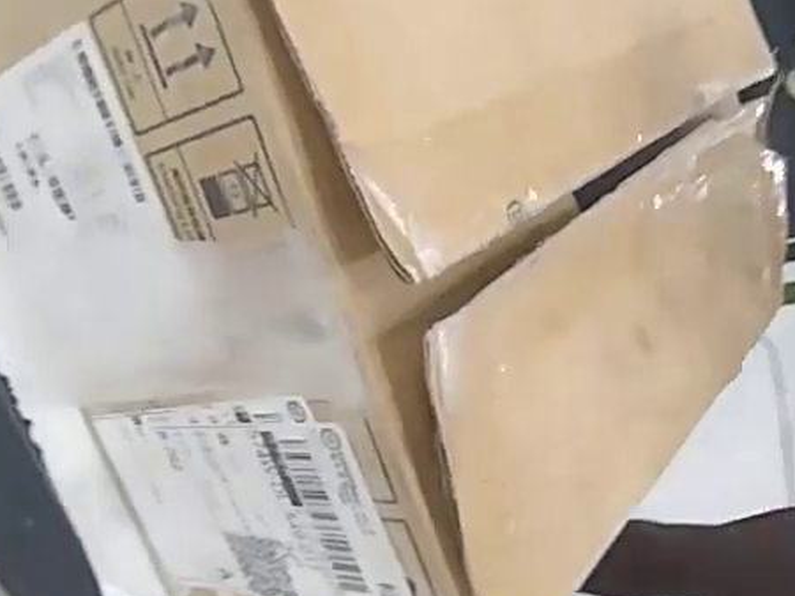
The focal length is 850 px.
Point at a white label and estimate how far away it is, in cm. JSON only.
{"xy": [46, 131], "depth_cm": 25.8}
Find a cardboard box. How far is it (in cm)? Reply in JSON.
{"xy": [283, 119], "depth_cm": 19.8}
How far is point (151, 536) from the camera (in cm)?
33.8
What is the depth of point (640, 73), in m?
0.332
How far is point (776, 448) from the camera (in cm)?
280.9
